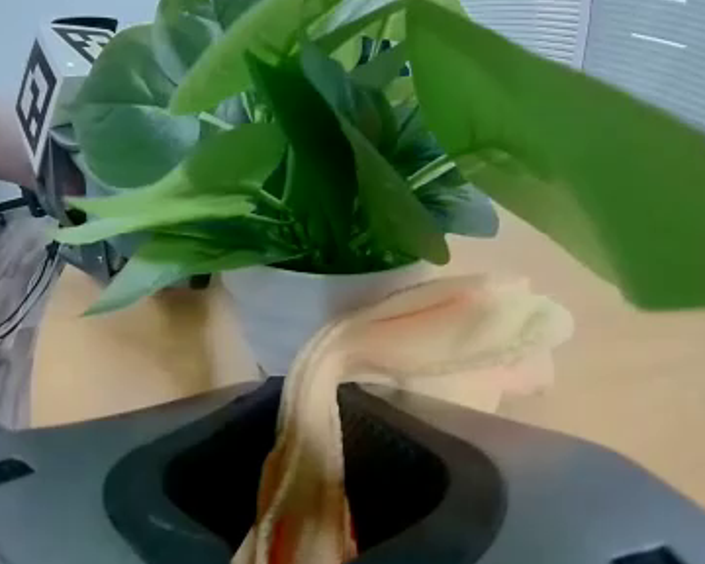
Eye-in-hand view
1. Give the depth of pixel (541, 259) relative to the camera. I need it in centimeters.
31 centimeters
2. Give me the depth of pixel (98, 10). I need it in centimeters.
110 centimeters
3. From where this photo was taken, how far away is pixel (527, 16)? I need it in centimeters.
64 centimeters
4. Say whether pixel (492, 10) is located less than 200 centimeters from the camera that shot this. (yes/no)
Yes
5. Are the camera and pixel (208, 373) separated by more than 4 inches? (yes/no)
Yes
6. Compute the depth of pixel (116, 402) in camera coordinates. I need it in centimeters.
14 centimeters
